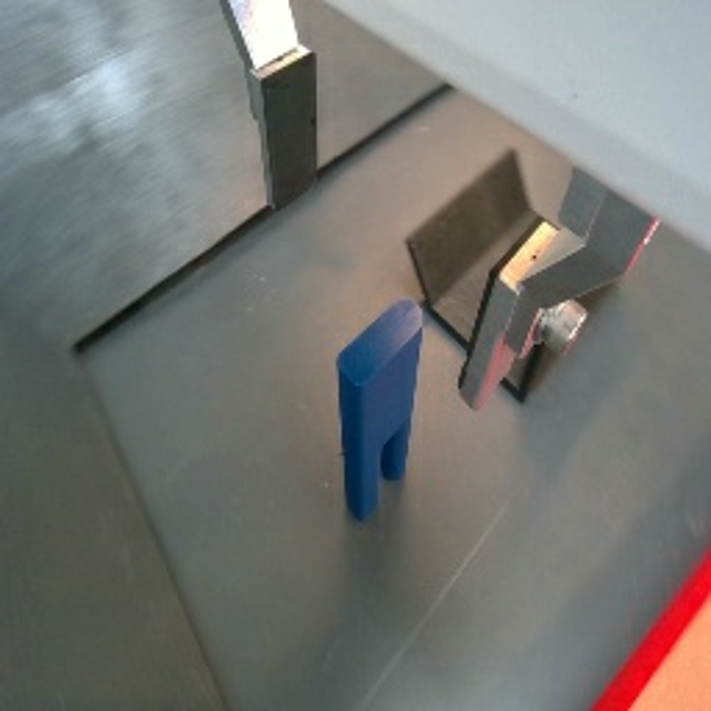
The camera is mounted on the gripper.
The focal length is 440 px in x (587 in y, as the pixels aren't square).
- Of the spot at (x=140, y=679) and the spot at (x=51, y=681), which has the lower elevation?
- The spot at (x=140, y=679) is lower.
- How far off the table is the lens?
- It's 23.4 cm up.
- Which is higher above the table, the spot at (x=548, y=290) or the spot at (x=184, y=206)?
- The spot at (x=548, y=290) is higher.
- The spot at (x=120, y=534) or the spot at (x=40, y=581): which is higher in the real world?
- It's the spot at (x=40, y=581).
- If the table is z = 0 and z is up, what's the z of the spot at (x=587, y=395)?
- It's 0.0 cm up.
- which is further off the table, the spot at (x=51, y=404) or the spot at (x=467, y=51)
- The spot at (x=467, y=51) is higher.
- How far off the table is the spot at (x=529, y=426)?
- Its height is 0.0 cm.
